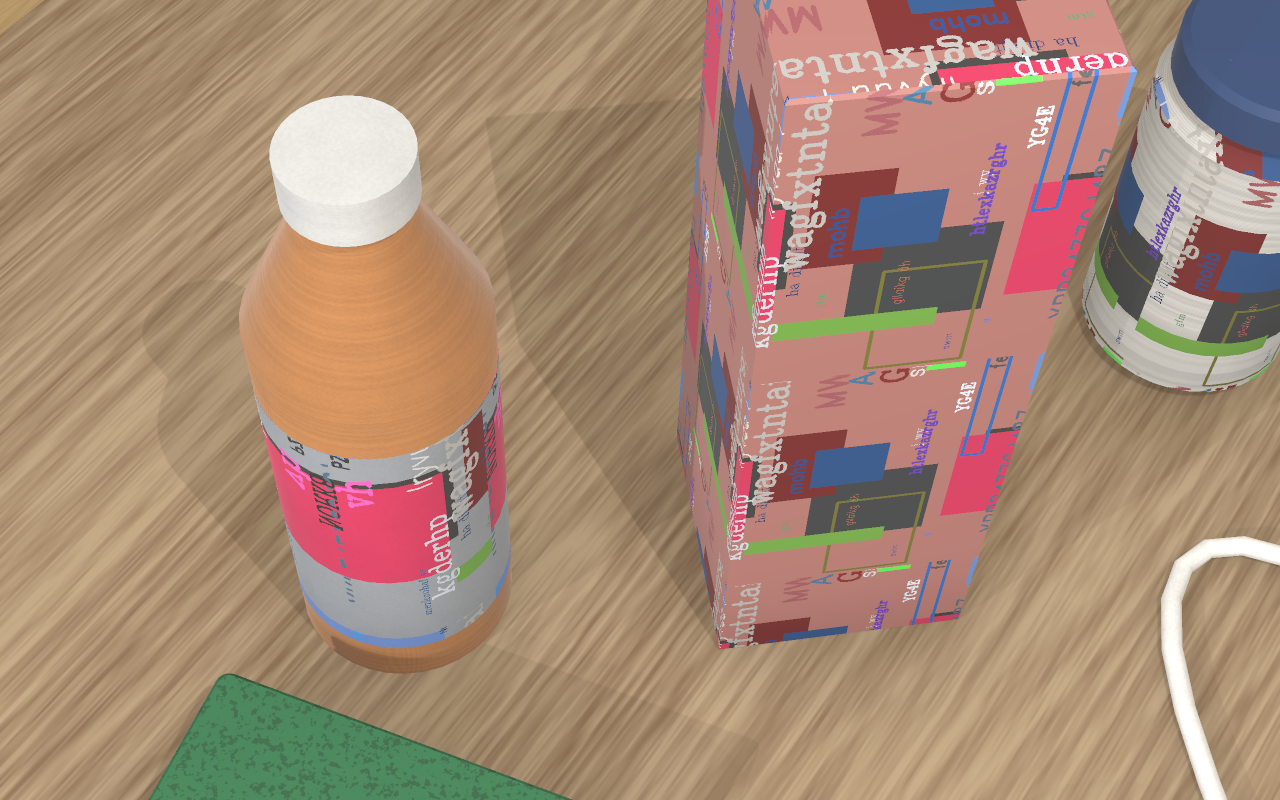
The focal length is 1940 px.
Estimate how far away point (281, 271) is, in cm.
41.3
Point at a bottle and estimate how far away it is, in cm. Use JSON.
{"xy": [379, 395], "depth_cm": 41.9}
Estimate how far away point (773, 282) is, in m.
0.397
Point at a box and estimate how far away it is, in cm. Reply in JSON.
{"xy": [877, 289], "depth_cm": 40.4}
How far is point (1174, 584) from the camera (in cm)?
53.7
